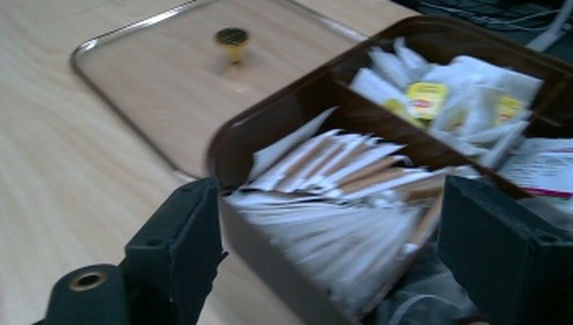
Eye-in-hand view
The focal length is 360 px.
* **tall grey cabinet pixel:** no tall grey cabinet in this image
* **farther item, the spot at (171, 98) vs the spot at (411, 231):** the spot at (171, 98)
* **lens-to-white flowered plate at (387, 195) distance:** can't see any white flowered plate
